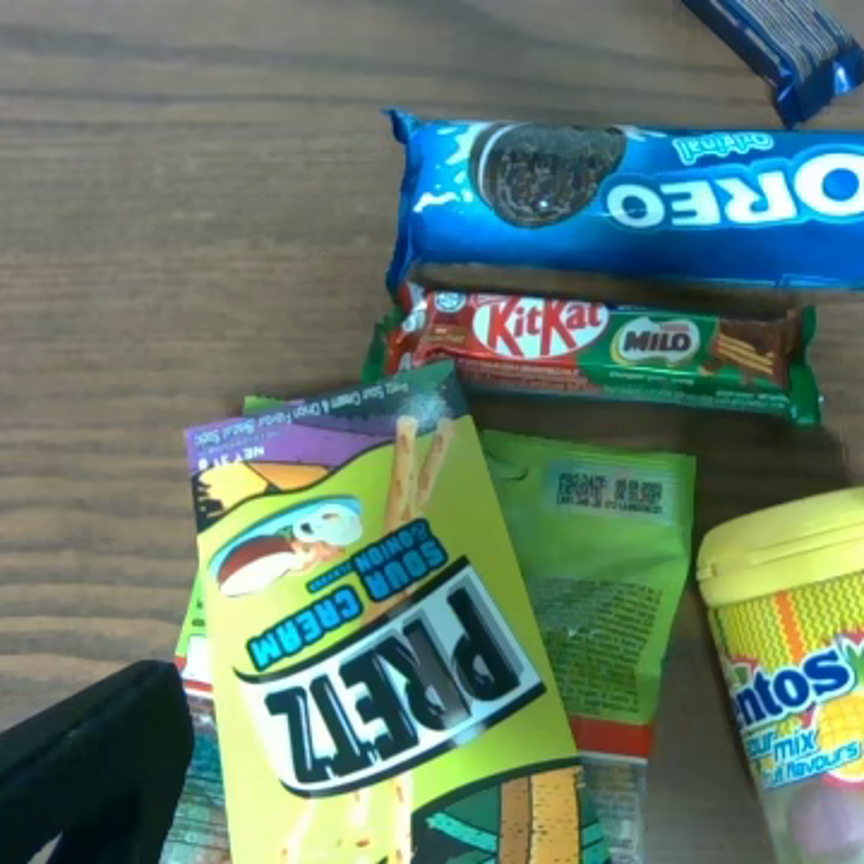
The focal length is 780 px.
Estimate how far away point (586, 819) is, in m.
0.171
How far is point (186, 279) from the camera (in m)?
0.261
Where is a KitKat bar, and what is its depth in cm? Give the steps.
Location: (546, 346)
Edge pixels: (374, 345), (808, 366)
Apparent size = sqrt((808 - 374)^2 + (366 - 345)^2) = 435 px
Actual size: about 13.4 cm
Distance = focal length * actual size / apparent size = 780 * 13.4 / 435 = 24.0 cm
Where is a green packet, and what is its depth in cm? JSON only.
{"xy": [594, 500], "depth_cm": 24.0}
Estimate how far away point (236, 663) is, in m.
0.189
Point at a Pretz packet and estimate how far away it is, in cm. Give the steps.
Location: (397, 745)
Edge pixels: (213, 690), (532, 609)
Apparent size = sqrt((532 - 213)^2 + (690 - 609)^2) = 329 px
Actual size: about 7.9 cm
Distance = focal length * actual size / apparent size = 780 * 7.9 / 329 = 18.7 cm
